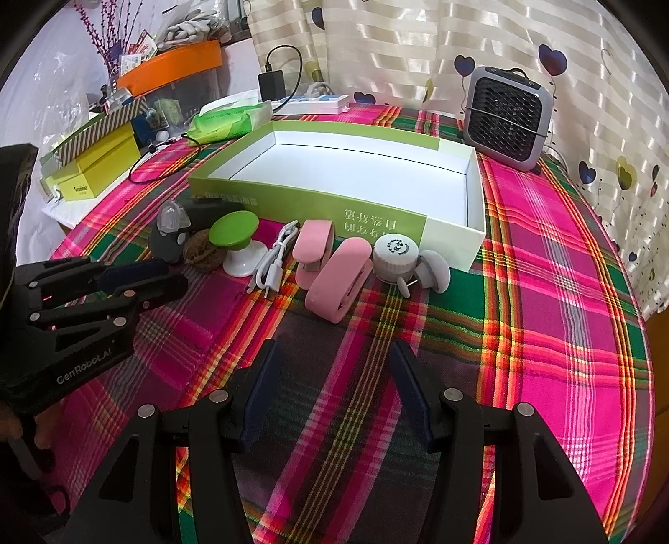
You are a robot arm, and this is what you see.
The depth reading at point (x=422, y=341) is 0.13 m.
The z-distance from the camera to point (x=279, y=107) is 0.40 m.
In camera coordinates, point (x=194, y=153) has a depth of 0.33 m.
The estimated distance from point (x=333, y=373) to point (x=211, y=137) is 0.39 m.
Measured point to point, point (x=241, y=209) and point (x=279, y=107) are 0.35 m apart.
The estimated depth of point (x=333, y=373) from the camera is 0.12 m.
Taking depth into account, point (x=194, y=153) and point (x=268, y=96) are 0.21 m apart.
